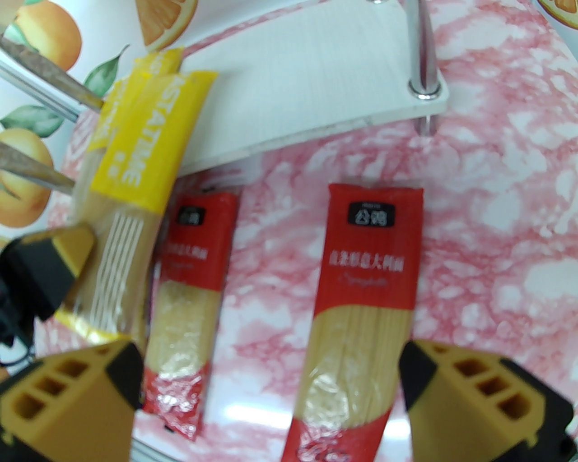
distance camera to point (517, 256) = 192 mm
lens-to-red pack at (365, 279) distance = 227 mm
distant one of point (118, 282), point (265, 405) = Point (265, 405)
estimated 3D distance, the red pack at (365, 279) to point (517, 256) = 147 mm
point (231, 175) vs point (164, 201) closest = Point (164, 201)
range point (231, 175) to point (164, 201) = 129 mm
